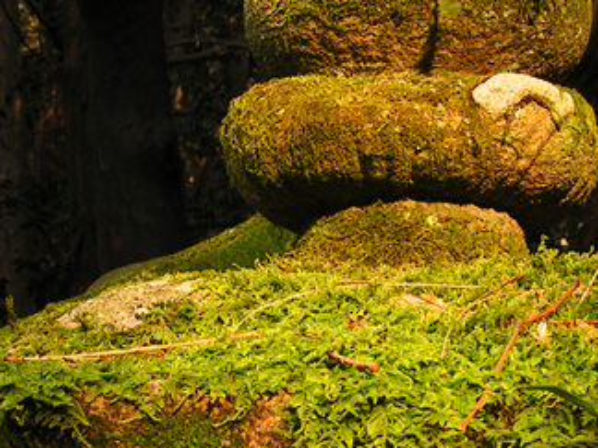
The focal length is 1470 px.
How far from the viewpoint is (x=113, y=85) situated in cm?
828

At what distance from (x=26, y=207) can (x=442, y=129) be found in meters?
10.5

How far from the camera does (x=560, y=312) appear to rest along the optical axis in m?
2.95

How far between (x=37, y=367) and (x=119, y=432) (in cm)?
20

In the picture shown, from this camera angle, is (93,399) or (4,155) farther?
(4,155)

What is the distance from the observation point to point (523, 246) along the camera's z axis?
374 centimetres

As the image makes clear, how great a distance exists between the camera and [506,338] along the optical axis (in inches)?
111

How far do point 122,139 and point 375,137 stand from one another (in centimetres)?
485

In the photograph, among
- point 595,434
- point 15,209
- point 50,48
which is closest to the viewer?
point 595,434

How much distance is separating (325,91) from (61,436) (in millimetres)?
1333

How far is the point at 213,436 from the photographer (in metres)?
2.65

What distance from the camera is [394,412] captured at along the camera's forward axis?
8.46 ft

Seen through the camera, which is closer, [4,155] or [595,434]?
[595,434]

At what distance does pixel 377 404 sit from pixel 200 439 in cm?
33

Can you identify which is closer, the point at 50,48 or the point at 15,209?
the point at 15,209

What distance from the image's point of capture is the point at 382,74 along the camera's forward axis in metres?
3.75

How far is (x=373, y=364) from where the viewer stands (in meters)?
2.69

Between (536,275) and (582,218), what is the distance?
9.10 metres

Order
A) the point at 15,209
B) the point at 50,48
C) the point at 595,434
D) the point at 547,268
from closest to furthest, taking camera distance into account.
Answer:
the point at 595,434
the point at 547,268
the point at 15,209
the point at 50,48

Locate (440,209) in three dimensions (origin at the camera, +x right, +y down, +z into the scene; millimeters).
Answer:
(355, -37, 3681)

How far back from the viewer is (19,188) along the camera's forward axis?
13.8 metres

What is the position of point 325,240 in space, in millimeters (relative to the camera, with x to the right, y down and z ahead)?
(68, 43, 3731)

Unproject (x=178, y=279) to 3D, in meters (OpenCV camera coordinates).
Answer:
(-0.29, 0.14, 3.61)
